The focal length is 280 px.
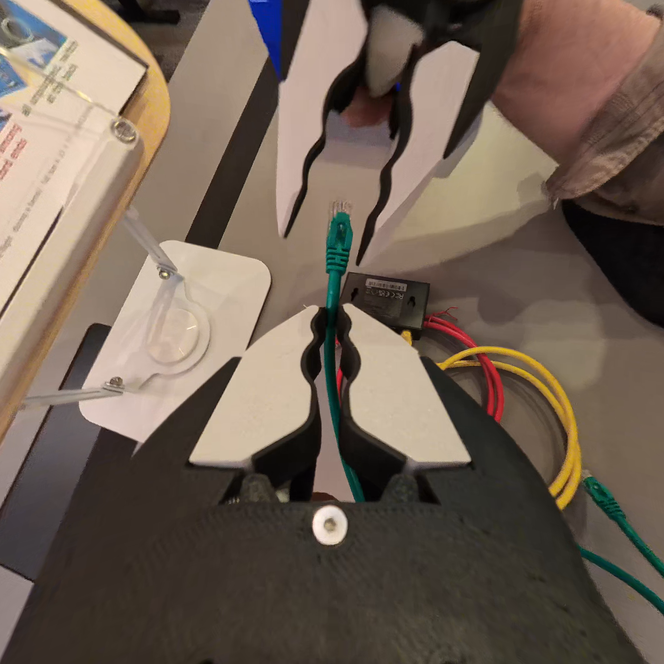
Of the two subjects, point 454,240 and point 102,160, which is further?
point 454,240

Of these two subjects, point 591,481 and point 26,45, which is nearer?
point 26,45

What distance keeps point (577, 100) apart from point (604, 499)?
0.983 feet

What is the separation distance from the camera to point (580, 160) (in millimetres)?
222

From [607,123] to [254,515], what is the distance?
324 mm

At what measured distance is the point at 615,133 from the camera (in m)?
0.204

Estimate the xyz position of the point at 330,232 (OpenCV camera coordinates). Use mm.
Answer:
(-1, -48, 136)

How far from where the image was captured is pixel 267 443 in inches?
2.61

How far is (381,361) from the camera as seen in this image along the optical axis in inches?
3.60

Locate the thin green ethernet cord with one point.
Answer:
(332, 359)

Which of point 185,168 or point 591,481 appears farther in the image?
point 185,168

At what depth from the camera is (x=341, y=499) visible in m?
0.258

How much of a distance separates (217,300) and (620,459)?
418mm

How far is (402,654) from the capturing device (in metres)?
0.037

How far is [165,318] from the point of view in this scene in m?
0.314

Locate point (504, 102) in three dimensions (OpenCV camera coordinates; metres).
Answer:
(0.137, -0.183, 0.221)

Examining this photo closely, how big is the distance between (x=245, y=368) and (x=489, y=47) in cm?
16.7

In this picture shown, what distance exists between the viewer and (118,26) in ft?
0.567
